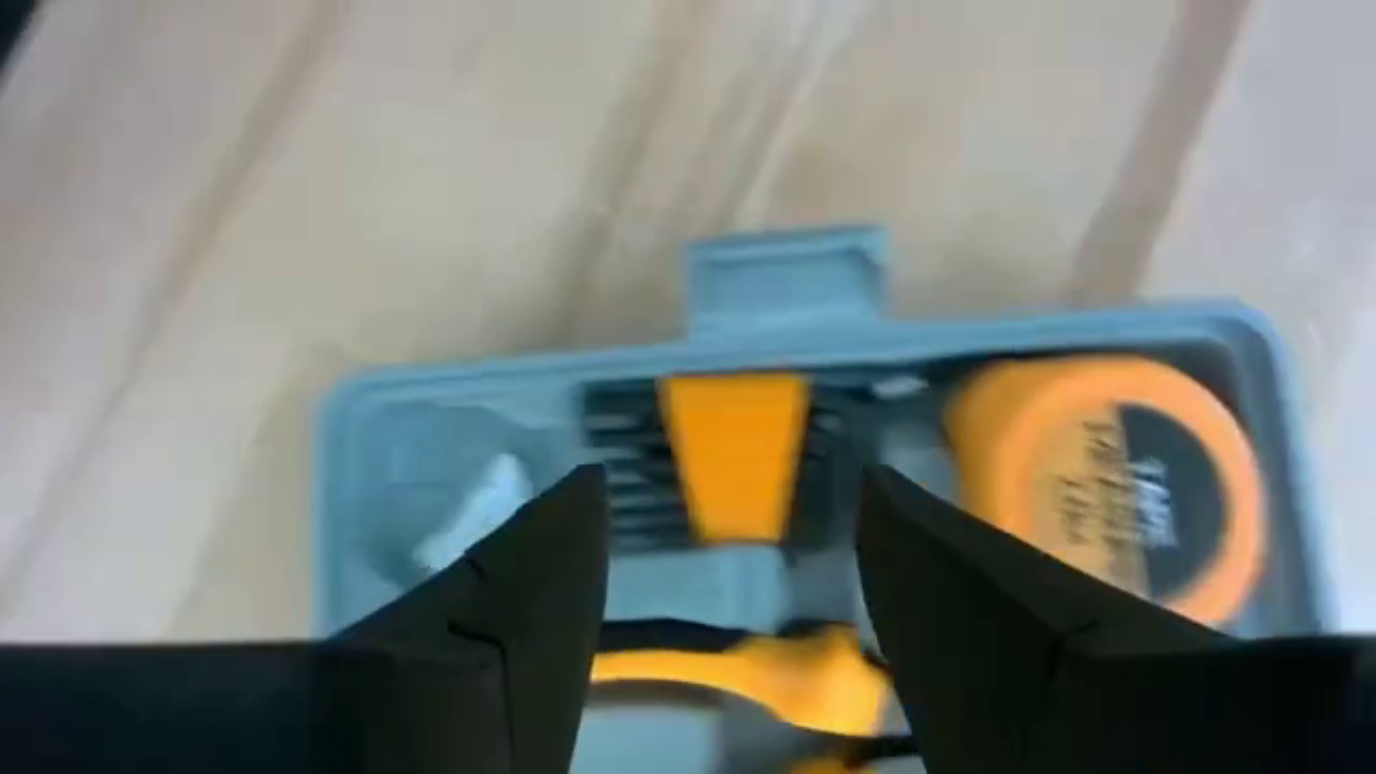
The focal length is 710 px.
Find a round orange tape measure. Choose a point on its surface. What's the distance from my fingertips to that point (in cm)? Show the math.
Where the fingertips would meet: at (757, 505), depth ~ 10.9 cm
Round orange tape measure: at (1106, 461), depth ~ 13.6 cm
Ahead = object depth - fingertip depth = 13.6 - 10.9 = 2.7 cm
Right of the fingertips ~ 7.1 cm
Down from the fingertips ~ -0.4 cm
Distance = sqrt(ahead**2 + right**2 + down**2) = sqrt(2.7**2 + 7.1**2 + (-0.4)**2) = 7.6 cm
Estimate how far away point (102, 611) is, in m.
0.17
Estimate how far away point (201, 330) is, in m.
0.18
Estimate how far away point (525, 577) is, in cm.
7.0
